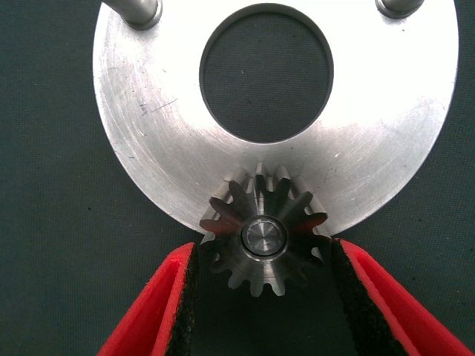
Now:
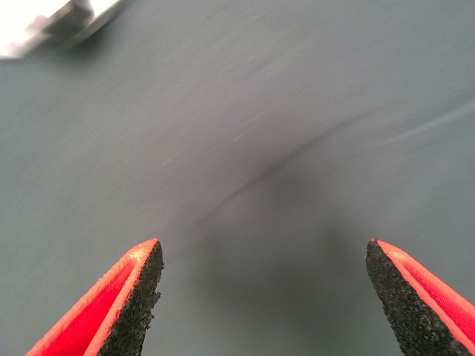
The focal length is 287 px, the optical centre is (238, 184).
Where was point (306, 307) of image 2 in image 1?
out of view
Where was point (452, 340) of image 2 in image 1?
on the gripper
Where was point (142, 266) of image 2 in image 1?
on the gripper
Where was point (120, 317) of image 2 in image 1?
on the gripper
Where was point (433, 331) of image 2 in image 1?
on the gripper
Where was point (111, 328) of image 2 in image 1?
on the gripper
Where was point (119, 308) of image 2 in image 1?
on the gripper
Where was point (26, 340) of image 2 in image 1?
out of view
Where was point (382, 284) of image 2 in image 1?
on the gripper
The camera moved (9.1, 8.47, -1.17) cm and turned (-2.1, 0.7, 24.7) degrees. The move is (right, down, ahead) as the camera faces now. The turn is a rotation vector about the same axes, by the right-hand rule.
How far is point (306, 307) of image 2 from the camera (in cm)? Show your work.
Same point in image 1: out of view, so can't triangulate
Depth by eye ≈ 17.6 cm
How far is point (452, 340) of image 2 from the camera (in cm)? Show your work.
Same point in image 1: it moves with the camera, so can't triangulate
Depth by eye ≈ 6.1 cm
